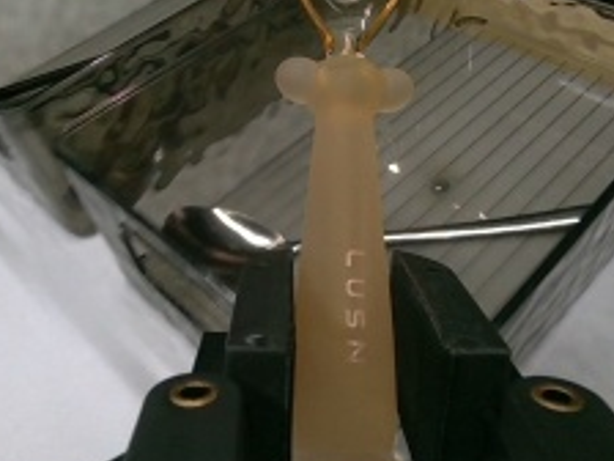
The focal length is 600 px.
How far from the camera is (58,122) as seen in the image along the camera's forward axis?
0.232 m

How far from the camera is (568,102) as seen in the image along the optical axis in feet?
0.998

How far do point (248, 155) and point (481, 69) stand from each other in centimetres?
13.7

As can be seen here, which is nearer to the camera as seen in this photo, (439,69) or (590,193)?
(590,193)

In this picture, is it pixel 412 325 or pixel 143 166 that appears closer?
pixel 412 325

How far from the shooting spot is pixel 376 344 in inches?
3.39

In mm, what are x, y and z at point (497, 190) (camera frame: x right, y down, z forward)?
(85, -18, 271)

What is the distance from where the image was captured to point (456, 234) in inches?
10.13

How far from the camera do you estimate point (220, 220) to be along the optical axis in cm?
25.6

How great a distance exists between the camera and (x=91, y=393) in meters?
0.225

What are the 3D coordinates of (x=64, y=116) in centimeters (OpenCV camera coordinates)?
(-9.6, -4.5, 23.2)

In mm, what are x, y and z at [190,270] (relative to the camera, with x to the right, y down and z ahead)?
(-33, 11, 167)

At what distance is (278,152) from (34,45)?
183mm

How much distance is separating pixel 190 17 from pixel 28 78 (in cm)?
16.6

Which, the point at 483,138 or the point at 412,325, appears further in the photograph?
the point at 483,138

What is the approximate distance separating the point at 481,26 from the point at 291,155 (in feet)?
0.471

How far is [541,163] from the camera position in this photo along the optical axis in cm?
27.9

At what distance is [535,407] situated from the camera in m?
0.065

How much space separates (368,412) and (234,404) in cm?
2.3

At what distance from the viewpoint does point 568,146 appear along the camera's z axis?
0.284 m

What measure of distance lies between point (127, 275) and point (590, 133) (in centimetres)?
22.4

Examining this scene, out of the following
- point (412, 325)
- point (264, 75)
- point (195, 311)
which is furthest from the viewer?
point (264, 75)

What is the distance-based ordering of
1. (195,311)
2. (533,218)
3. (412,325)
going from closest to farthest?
(412,325) < (195,311) < (533,218)
